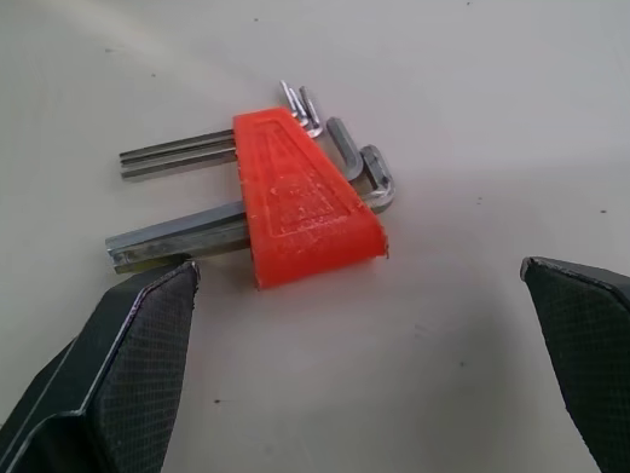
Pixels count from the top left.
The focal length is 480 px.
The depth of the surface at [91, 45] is 0.14 m.
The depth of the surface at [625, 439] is 0.07 m.
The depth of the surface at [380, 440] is 0.09 m.
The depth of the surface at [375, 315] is 0.10 m.
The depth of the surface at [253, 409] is 0.09 m.
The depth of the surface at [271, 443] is 0.09 m.
